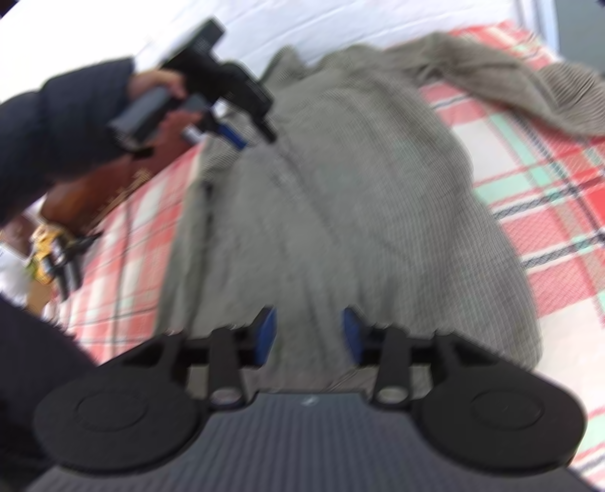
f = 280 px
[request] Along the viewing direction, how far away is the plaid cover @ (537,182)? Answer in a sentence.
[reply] That's 177 mm.
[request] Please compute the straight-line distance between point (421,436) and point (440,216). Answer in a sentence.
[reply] I get 200 mm.
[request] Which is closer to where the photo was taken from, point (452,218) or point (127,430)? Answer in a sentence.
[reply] Point (127,430) is closest.
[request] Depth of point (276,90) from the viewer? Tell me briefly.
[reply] Depth: 440 mm.
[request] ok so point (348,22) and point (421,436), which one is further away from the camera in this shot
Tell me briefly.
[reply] Looks like point (348,22).
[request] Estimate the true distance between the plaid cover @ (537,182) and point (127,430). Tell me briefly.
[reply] approx 290 mm
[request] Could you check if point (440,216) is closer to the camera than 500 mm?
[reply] yes
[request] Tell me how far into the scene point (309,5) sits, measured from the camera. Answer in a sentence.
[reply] Its depth is about 322 mm.
